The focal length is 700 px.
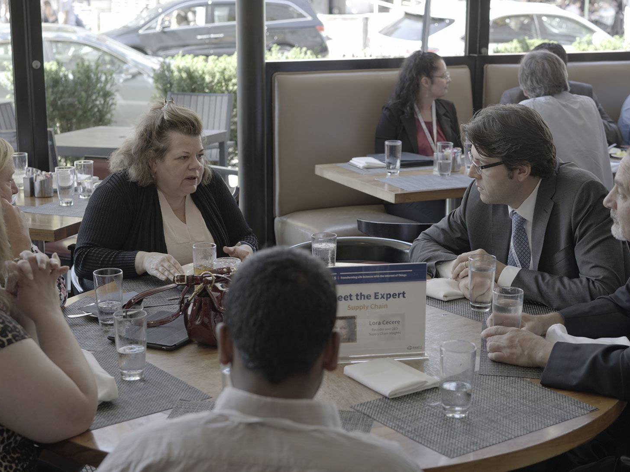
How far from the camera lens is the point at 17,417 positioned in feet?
4.06

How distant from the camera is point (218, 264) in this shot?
221cm

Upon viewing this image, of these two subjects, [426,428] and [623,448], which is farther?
[623,448]

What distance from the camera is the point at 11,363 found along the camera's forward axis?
1227mm

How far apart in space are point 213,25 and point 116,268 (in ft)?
16.4

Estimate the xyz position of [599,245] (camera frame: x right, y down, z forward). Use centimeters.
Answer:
(87, 3, 211)

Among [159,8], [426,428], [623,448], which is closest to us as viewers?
[426,428]

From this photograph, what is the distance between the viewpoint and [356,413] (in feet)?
4.50

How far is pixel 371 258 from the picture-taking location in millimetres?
2769

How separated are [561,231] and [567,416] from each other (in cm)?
96

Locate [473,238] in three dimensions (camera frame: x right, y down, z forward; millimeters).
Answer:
(572, 9, 2509)

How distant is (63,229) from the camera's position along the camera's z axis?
3119 millimetres

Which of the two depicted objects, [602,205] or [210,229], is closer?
[602,205]

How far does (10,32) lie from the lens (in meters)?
4.38

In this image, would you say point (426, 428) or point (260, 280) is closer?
point (260, 280)

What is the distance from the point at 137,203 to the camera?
2.63 metres

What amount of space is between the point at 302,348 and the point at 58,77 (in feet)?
18.8

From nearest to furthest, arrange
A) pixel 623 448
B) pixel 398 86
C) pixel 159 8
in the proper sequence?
pixel 623 448
pixel 398 86
pixel 159 8

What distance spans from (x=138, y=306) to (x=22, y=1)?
122 inches

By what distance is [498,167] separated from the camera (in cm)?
228

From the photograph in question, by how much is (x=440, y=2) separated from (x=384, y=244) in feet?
11.7

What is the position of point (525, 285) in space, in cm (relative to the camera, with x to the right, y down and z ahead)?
(63, 15, 207)

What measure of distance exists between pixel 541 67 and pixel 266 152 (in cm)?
181
